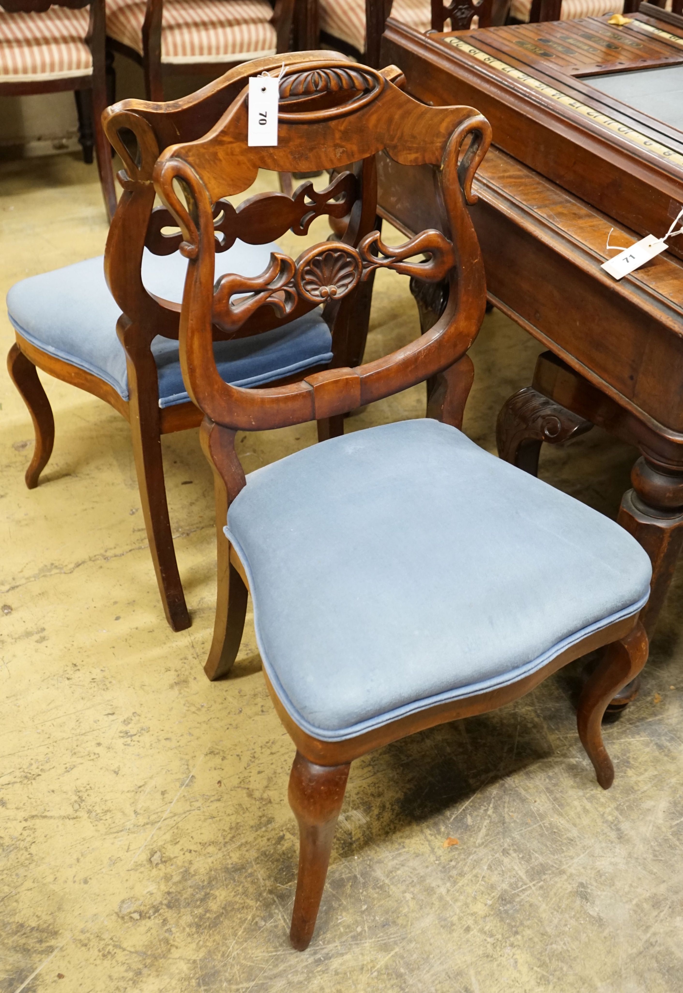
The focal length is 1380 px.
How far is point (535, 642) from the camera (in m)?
1.419
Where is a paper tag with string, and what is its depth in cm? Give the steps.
Pixel: (263, 109)
Endpoints: (261, 146), (266, 73)
Span in the image = sqrt((266 - 261)^2 + (146 - 73)^2) = 73 px
Actual span: about 7.4 cm
Distance = focal length * actual span / span in the image = 1380 * 7.4 / 73 = 139.9 cm
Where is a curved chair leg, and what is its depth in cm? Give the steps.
Pixel: (154, 488)
Endpoints: (136, 356), (174, 628)
Span in the image = sqrt((174 - 136)^2 + (628 - 356)^2) = 275 px
Actual span: about 36.4 cm
Distance = focal length * actual span / span in the image = 1380 * 36.4 / 275 = 182.7 cm
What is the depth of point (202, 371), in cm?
146.4
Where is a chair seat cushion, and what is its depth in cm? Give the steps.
Pixel: (419, 575)
Endpoints: (249, 581), (648, 563)
Span in the image = sqrt((648 - 249)^2 + (581 - 563)^2) = 399 px
Actual span: about 41.8 cm
Distance = focal length * actual span / span in the image = 1380 * 41.8 / 399 = 144.6 cm
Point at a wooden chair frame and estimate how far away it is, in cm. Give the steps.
Pixel: (345, 384)
Endpoints: (309, 68), (309, 938)
Span in the image = 938 - 68 = 870 px
Actual span: about 93.7 cm
Distance = focal length * actual span / span in the image = 1380 * 93.7 / 870 = 148.6 cm
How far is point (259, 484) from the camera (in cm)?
155.7
